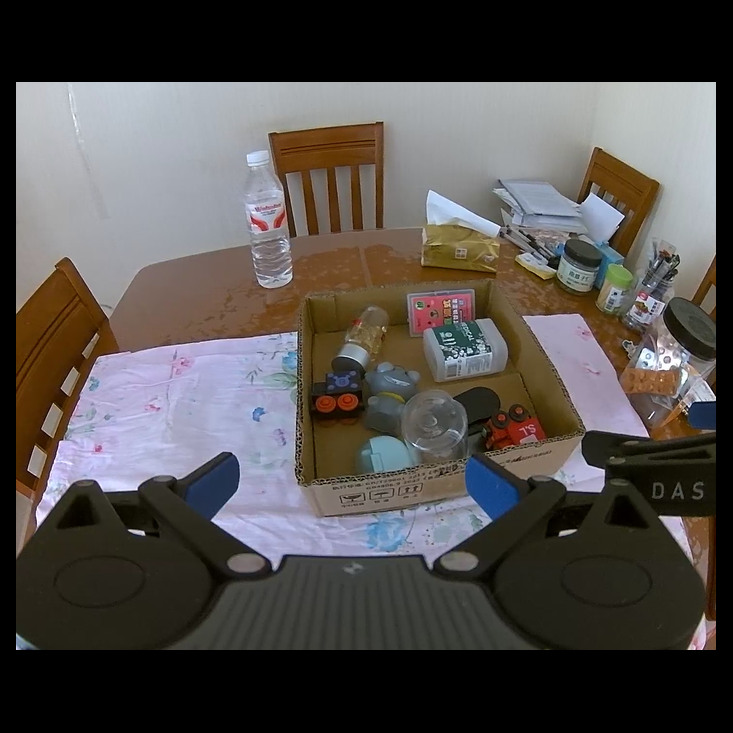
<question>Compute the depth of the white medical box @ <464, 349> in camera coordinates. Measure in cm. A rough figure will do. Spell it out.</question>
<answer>thirty-eight centimetres</answer>
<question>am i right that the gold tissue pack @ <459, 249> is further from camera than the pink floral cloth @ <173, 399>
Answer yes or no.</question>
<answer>yes</answer>
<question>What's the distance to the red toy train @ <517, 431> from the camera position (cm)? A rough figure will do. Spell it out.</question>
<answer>thirty-one centimetres</answer>
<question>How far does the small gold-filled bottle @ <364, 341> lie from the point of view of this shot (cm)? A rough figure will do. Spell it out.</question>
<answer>thirty-nine centimetres</answer>
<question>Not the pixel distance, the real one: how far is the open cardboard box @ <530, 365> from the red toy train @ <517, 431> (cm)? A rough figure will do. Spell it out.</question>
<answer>ten centimetres</answer>
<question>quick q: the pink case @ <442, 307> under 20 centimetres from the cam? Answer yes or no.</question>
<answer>no</answer>
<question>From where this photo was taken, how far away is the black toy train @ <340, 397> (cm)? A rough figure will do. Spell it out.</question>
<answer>thirty-five centimetres</answer>
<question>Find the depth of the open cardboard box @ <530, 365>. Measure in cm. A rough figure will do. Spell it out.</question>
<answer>thirty-seven centimetres</answer>
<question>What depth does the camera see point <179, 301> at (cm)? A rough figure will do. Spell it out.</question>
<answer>fifty-five centimetres</answer>
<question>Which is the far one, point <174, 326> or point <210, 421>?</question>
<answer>point <174, 326></answer>
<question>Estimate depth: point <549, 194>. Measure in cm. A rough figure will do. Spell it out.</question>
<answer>one hundred fourteen centimetres</answer>
